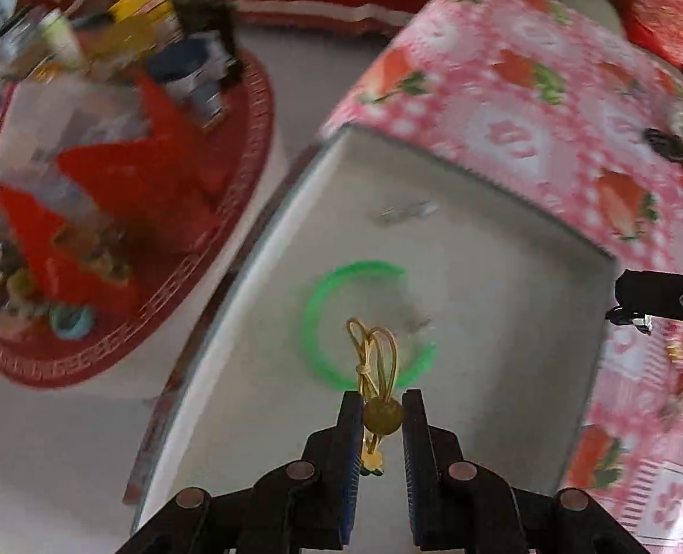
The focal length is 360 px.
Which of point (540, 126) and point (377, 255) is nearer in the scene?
point (377, 255)

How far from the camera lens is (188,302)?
0.447 m

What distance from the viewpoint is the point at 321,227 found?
0.234 m

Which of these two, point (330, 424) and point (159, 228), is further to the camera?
point (159, 228)

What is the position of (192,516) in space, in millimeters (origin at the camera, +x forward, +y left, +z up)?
(61, 34, -51)

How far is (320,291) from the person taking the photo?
21.9 centimetres

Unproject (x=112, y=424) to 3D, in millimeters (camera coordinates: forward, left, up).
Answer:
(725, 594, -352)

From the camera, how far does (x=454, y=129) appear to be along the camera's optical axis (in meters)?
0.274

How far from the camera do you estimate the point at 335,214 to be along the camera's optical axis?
237mm

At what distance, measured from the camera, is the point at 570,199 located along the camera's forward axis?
25.2 cm

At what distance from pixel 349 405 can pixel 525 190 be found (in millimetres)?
230

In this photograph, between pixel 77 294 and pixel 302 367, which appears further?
pixel 77 294

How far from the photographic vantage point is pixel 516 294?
8.58 inches

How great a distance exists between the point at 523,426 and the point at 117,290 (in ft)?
1.436

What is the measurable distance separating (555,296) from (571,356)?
43 mm

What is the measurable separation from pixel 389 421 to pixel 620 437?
0.208m

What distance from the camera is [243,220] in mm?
476

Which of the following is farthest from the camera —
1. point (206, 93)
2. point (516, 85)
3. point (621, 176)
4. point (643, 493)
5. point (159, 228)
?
point (206, 93)

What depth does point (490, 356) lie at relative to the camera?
0.670 ft

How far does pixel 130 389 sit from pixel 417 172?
1.816 feet

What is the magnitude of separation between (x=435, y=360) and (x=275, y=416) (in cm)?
10.0

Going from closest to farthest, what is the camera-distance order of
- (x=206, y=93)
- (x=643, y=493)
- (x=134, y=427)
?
(x=643, y=493) → (x=206, y=93) → (x=134, y=427)

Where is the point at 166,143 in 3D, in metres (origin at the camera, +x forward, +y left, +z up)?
(0.286, 0.161, 0.123)
